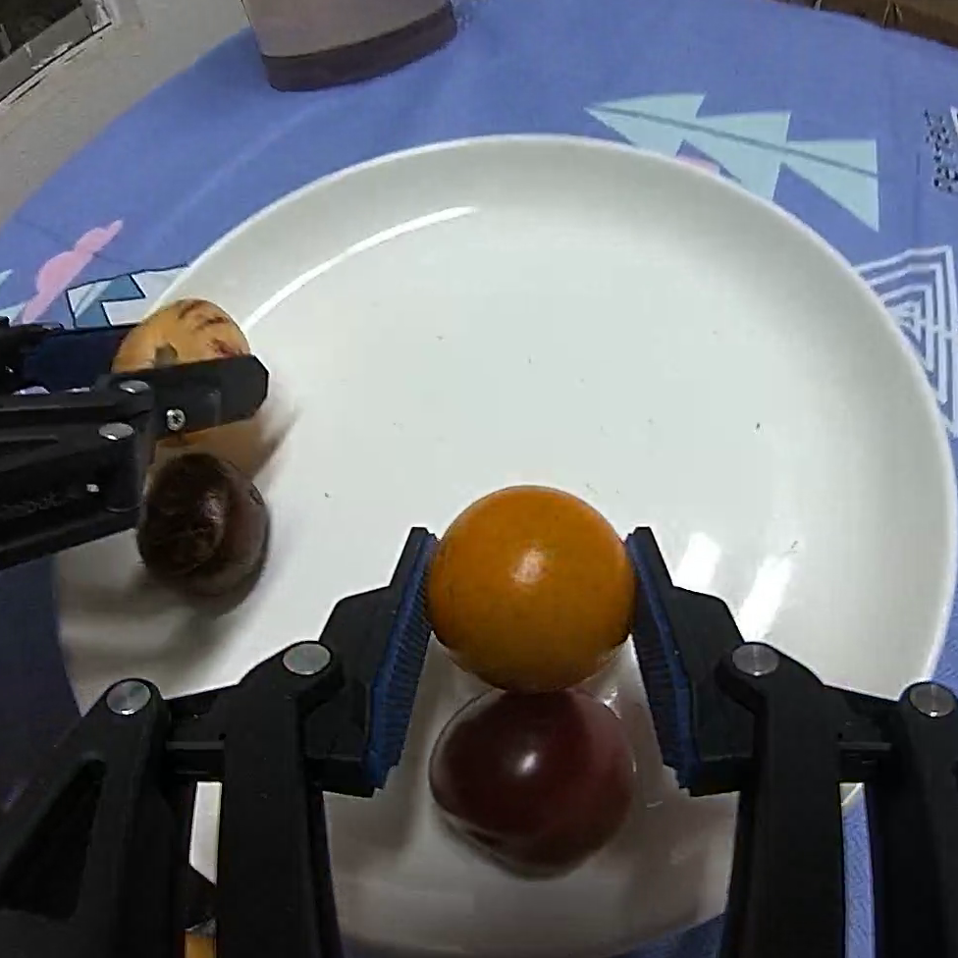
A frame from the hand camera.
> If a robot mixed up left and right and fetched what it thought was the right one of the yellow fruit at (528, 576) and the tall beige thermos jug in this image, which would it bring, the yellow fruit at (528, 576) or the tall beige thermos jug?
The tall beige thermos jug
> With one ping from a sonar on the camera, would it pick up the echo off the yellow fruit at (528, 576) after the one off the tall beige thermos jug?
No
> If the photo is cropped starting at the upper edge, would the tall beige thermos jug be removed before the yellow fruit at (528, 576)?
Yes
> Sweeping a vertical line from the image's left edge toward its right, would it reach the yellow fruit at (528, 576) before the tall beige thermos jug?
No
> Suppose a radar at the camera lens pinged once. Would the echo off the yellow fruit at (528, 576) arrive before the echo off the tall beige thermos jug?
Yes
